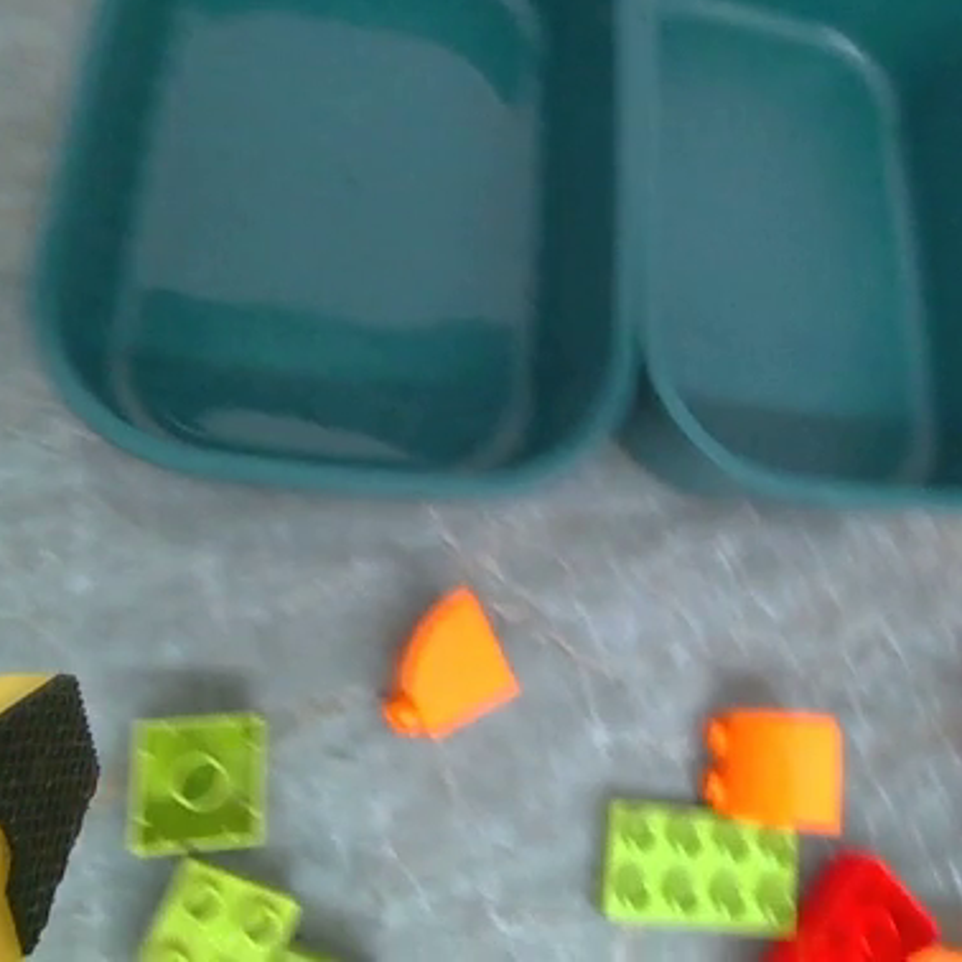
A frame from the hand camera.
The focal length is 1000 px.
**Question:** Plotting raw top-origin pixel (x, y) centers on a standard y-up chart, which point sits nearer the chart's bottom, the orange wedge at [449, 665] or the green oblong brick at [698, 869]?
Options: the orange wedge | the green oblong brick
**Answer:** the orange wedge

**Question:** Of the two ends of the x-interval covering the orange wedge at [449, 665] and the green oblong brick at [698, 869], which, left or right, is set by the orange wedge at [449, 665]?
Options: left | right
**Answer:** left

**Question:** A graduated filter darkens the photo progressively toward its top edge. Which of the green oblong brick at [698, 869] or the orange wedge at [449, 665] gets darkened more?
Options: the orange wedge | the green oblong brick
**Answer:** the orange wedge

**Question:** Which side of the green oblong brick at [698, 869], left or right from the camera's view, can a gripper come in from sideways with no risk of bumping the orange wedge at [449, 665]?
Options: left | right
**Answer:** right

